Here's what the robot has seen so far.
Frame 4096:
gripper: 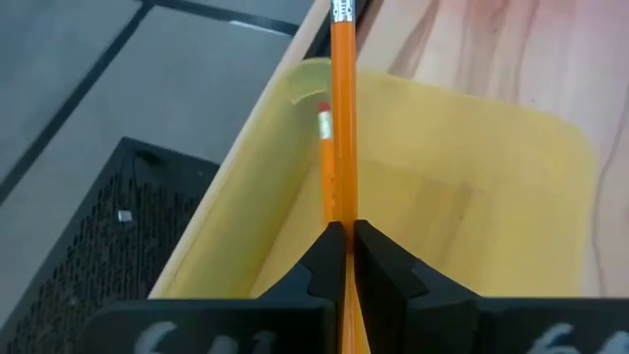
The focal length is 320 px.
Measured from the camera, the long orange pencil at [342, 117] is 4 inches away.
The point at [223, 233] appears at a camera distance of 5 inches.
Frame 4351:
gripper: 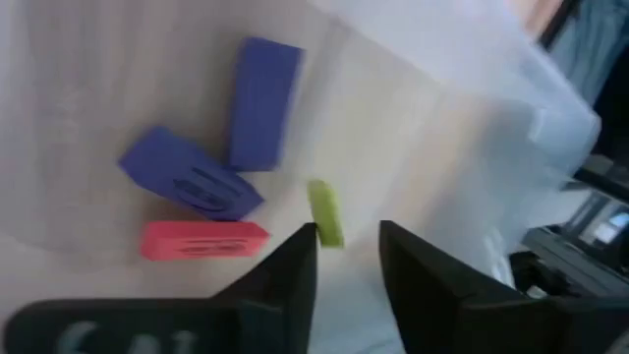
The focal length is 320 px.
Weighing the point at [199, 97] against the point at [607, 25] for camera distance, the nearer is the point at [199, 97].
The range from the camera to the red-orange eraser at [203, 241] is 4 inches.
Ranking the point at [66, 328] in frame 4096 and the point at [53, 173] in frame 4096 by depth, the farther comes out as the point at [53, 173] in frame 4096.
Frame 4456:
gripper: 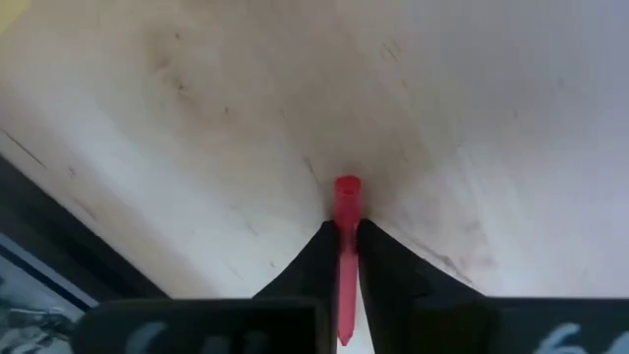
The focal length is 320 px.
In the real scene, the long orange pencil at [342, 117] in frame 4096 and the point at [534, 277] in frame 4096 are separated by 5 inches, point to point.
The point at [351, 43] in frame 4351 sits 5 inches from the camera.
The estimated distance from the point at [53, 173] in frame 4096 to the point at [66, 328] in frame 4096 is 45 inches.
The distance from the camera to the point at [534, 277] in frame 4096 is 6 inches.
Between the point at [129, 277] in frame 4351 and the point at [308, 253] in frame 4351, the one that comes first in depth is the point at [308, 253] in frame 4351.
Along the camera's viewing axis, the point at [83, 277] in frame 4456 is 5 inches out.
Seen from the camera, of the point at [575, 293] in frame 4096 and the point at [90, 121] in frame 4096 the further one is the point at [90, 121] in frame 4096.
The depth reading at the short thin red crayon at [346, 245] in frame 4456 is 4 inches.
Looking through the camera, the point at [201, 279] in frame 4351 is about 6 inches away.
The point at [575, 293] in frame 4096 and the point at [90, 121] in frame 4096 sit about 65 inches from each other.
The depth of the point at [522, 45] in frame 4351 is 7 inches.
